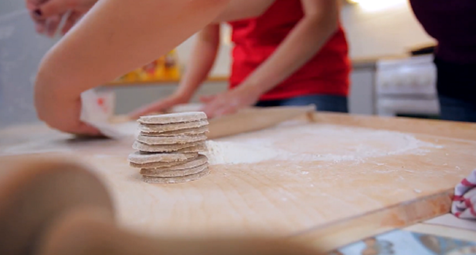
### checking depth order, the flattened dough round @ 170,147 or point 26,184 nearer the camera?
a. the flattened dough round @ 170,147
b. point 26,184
b

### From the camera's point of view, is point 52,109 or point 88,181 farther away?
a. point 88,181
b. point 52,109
b

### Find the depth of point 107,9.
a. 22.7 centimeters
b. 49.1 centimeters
b

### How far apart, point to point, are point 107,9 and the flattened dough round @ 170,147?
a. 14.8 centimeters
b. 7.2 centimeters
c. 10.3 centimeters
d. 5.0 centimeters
a

